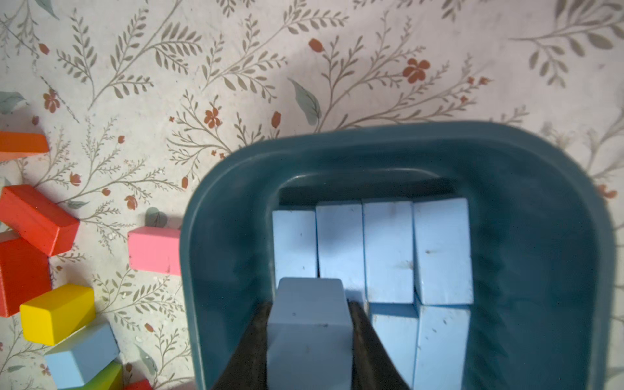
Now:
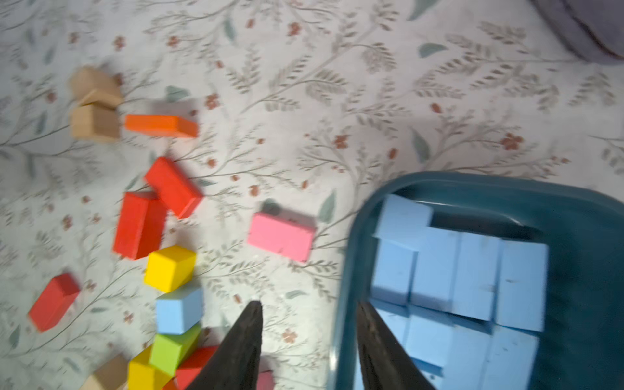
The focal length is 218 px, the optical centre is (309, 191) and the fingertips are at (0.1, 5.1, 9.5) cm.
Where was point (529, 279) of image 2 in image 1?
[451, 245]
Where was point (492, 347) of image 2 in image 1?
[420, 331]
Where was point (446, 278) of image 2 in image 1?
[356, 263]
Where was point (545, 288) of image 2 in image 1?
[470, 252]
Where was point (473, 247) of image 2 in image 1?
[381, 219]
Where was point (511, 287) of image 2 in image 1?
[432, 259]
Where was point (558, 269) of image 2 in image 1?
[485, 224]
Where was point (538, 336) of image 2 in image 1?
[469, 308]
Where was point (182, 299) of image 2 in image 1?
[72, 349]
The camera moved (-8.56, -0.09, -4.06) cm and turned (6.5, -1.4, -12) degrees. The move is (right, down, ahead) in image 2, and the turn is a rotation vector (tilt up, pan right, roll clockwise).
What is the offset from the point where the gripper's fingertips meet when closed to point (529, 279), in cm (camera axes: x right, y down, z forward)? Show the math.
In image 1: (451, 245)
Lens distortion: small
Corrected for the turn = (451, 245) rotated by (-6.5, 1.4, 12) degrees = (447, 304)
Parallax in x = 447 − 529 = -82 px
Pixels from centre = 447 − 309 = 138 px
Depth = (focal length × move right − pixels from centre × move ahead) / parallax = (218 × (-8.56) − 138 × (-4.06)) / (-82) = (-1866.08 − (-560.28)) / (-82) = -1305.8 / (-82) = 15.9 cm
Right of the camera ≈ 16.1 cm
Down from the camera ≈ 6.1 cm
Offset = (right, down, depth) − fingertips = (16.1, 6.1, 15.9) − (0.1, 5.1, 9.5) = (16.0, 1.0, 6.4) cm
Would closing now pinch that exact spot? no
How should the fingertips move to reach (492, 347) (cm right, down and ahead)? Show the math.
In image 1: (420, 331)
Lens distortion: small
Corrected for the turn = (420, 331) rotated by (-6.5, 1.4, 12) degrees = (400, 394)
Parallax in x = 400 − 492 = -92 px
Pixels from centre = 400 − 309 = 91 px
Depth = (focal length × move right − pixels from centre × move ahead) / parallax = (218 × (-8.56) − 91 × (-4.06)) / (-92) = (-1866.08 − (-369.46)) / (-92) = -1496.62 / (-92) = 16.3 cm
Right of the camera ≈ 13.7 cm
Down from the camera ≈ 11.0 cm
Offset = (right, down, depth) − fingertips = (13.7, 11.0, 16.3) − (0.1, 5.1, 9.5) = (13.6, 5.9, 6.8) cm
Would closing now pinch that exact spot? no
